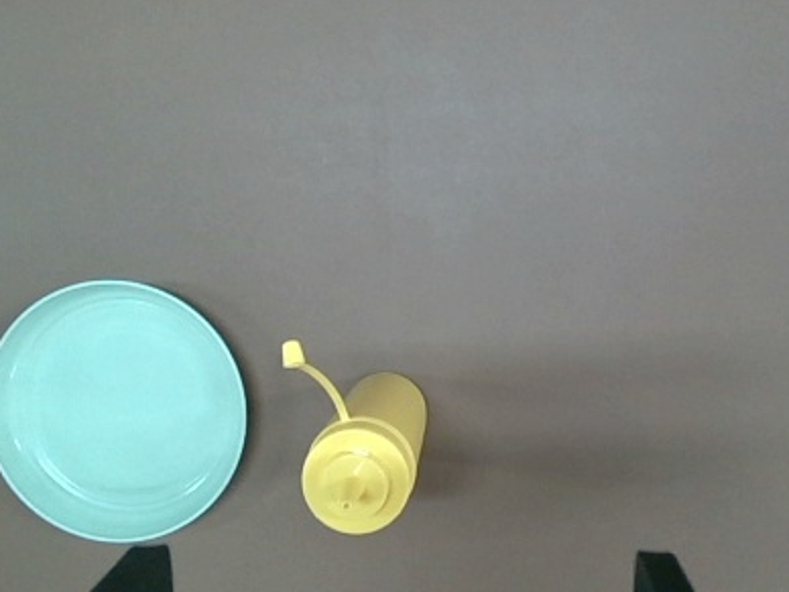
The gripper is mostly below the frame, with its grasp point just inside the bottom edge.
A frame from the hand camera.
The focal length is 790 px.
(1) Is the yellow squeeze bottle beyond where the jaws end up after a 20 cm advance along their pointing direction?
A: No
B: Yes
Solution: B
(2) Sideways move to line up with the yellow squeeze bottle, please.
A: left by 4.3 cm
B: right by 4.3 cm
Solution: A
